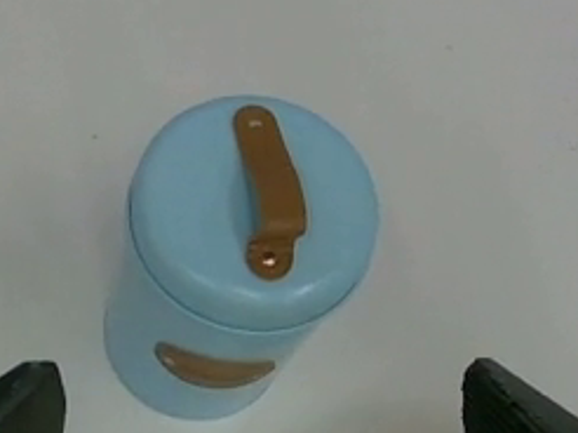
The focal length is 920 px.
What would you say the width of the lid near 254,241 is?
10.2 centimeters
Estimate the distance from the camera to the brown strap near 261,144.
38.9 centimeters
How far is the brown strap near 261,144 located from the lid near 254,241?
4.6 centimeters
